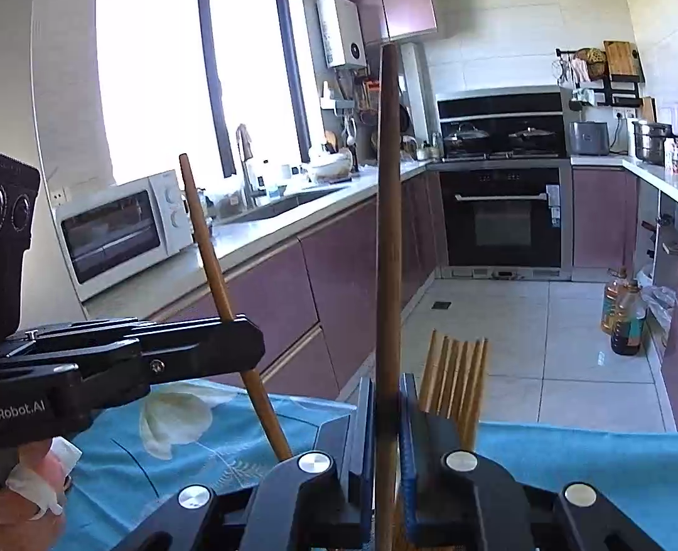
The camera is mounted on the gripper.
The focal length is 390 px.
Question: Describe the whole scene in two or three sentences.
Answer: Black gripper jaws hold an upright wooden stick over a table covered with a blue flowered cloth, with another black mechanical arm and a second stick to the left. Behind the table is a kitchen with purple cabinets, a pale countertop, a white microwave and a built-in oven. Bottles stand on the tiled floor at the right.

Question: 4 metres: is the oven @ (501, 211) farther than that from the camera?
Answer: nope

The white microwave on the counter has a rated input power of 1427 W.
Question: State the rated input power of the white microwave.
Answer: 1427 W

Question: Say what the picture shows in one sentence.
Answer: A black gripper holds a thin wooden stick above a cloth-covered table in a kitchen.

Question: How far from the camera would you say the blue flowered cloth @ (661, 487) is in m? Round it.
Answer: 0.2

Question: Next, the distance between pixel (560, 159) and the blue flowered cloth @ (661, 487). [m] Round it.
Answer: 2.2

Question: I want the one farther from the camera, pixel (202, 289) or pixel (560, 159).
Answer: pixel (560, 159)

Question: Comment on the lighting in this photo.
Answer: Bright daylight, with the window overexposed

